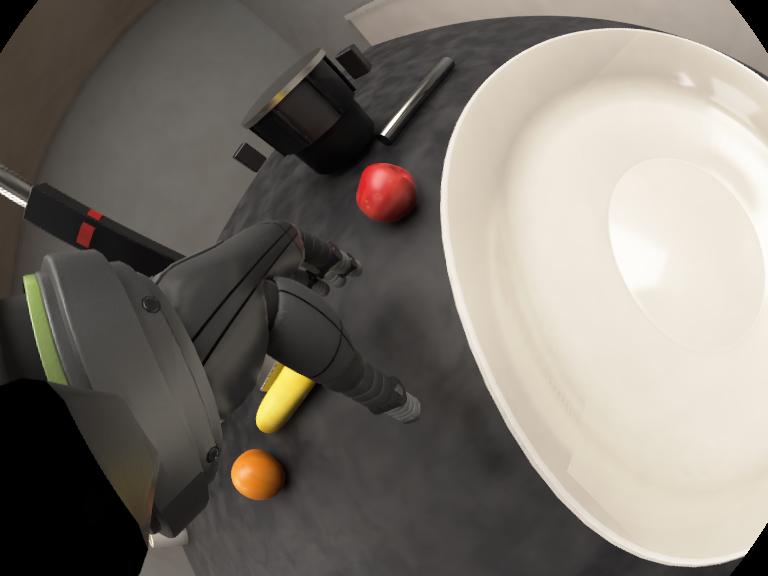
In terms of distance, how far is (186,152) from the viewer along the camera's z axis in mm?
2139

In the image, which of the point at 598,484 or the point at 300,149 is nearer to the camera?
the point at 598,484

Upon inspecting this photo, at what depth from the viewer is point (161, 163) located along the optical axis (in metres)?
1.990

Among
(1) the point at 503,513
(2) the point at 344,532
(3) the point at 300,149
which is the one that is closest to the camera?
(1) the point at 503,513

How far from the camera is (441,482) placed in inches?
5.78

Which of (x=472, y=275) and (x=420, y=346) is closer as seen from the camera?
(x=472, y=275)

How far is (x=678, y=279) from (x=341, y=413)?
0.270 meters

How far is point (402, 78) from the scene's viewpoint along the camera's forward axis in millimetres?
362

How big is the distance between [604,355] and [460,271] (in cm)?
9.5

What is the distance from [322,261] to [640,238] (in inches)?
7.93

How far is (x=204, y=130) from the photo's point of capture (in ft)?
7.095

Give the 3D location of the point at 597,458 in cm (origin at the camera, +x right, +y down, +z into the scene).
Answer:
(8.8, 7.0, 7.1)

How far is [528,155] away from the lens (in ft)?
0.523

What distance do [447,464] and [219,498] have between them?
367mm

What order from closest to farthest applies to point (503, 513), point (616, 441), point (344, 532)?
point (616, 441), point (503, 513), point (344, 532)

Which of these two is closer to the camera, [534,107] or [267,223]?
[267,223]

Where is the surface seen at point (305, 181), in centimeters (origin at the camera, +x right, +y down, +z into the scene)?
(-12.2, -16.5, 38.7)

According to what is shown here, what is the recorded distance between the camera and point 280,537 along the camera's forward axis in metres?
0.191

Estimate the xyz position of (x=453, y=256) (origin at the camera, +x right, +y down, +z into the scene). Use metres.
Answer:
(0.030, -0.013, 0.112)

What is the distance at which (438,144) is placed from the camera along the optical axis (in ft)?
0.840

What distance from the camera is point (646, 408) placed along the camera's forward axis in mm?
82

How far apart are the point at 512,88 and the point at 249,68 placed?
3482 millimetres

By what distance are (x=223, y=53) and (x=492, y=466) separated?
12.064 feet
